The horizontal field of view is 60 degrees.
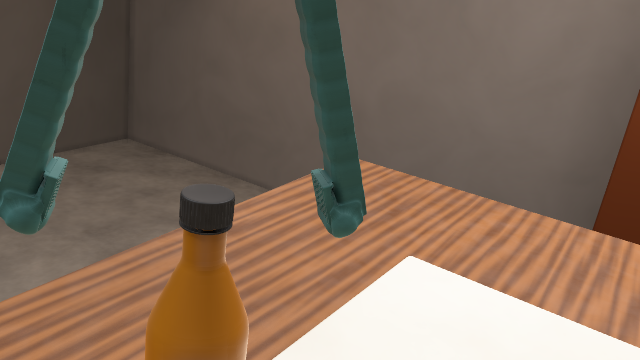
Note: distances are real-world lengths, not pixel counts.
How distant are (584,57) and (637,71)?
0.685ft

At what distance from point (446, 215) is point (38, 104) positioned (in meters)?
0.981

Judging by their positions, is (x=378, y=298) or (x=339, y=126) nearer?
(x=339, y=126)

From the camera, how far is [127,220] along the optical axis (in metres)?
2.728

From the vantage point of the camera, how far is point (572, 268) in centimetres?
103.2

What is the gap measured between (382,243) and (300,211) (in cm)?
18.6

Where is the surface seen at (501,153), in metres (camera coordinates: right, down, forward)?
(0.856, -0.125, 2.597)

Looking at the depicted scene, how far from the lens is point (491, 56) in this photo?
99.21 inches

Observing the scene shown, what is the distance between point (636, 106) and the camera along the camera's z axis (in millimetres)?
1811

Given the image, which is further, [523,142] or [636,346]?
[523,142]

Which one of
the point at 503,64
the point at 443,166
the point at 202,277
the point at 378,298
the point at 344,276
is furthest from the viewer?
the point at 443,166

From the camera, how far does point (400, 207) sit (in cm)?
120.4

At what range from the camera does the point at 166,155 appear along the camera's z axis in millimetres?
3701

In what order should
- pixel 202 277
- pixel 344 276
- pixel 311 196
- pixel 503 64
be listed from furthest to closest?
pixel 503 64, pixel 311 196, pixel 344 276, pixel 202 277

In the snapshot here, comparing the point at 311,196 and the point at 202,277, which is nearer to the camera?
the point at 202,277

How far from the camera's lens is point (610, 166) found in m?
2.371

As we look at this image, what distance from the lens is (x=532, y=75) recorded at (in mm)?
2449

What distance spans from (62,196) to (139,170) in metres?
0.569

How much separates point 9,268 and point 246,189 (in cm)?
141.2

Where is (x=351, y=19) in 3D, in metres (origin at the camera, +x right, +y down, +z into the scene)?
(0.162, -0.826, 2.834)

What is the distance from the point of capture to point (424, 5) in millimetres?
2624

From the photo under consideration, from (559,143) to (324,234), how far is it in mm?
1801

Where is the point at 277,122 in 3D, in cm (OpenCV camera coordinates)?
(-24.9, -33.7, 322.2)
